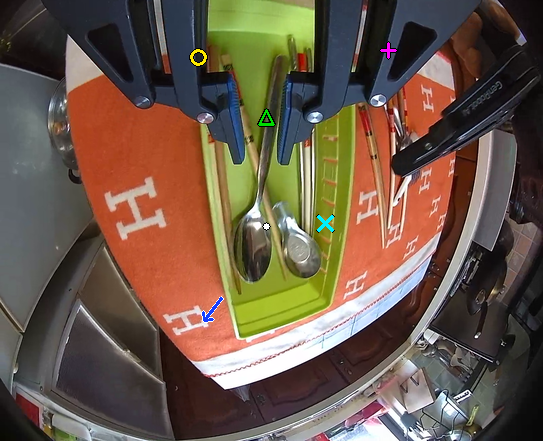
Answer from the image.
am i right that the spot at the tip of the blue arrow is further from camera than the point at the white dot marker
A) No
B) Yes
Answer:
B)
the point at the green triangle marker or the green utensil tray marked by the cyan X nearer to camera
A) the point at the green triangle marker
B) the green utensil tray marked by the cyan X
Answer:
A)
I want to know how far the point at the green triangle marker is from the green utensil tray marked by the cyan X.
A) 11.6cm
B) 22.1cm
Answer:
A)
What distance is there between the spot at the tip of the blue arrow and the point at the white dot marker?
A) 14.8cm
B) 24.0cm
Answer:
A)
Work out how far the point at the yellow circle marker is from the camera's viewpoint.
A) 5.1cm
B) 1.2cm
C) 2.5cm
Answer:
A)
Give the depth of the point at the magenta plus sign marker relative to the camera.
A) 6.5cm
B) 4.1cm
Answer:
B)
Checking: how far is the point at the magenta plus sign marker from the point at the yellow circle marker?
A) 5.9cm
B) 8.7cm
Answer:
A)
